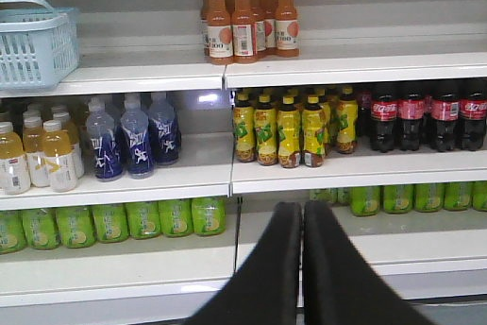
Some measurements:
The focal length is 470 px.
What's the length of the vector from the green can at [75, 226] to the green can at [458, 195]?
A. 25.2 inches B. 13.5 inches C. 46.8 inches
C
